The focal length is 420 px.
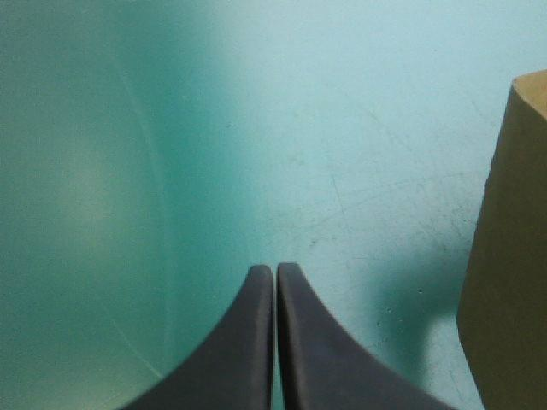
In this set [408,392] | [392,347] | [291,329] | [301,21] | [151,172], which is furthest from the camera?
[301,21]

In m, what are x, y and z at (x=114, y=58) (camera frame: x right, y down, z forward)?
(-0.164, -0.133, 0.450)

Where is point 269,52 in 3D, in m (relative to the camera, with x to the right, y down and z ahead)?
(0.000, -0.140, 0.451)

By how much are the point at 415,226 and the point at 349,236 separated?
57 millimetres

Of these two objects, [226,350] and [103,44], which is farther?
[103,44]

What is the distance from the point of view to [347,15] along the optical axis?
472mm

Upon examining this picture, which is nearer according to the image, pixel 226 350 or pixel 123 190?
pixel 226 350

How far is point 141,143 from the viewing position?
0.40 m

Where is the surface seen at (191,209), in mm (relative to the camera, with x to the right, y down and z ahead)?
(-69, 23, 373)

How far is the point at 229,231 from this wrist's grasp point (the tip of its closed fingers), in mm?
246

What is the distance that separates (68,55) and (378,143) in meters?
0.34

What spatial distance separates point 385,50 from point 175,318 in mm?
336

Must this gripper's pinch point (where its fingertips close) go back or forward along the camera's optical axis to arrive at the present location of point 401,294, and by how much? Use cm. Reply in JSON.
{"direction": "forward", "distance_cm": 21.9}

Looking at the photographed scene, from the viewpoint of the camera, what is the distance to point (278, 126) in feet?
1.35

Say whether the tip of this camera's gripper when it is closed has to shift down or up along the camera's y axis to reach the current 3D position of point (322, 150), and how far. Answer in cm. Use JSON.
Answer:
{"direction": "up", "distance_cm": 6.3}

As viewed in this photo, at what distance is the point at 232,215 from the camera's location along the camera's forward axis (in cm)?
37.0

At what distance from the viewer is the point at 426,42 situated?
1.490 ft

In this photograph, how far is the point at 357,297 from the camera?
1.109ft

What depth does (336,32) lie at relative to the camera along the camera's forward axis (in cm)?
46.3

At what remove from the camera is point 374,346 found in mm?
322

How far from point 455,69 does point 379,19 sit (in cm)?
10.0

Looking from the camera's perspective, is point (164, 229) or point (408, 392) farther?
point (164, 229)

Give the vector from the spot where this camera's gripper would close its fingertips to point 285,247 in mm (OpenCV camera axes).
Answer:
(12, 22, 237)

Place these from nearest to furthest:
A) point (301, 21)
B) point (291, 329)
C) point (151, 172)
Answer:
point (291, 329), point (151, 172), point (301, 21)

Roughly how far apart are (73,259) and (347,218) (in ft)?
0.77

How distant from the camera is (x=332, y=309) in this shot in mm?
334

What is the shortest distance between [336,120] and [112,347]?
10.89 inches
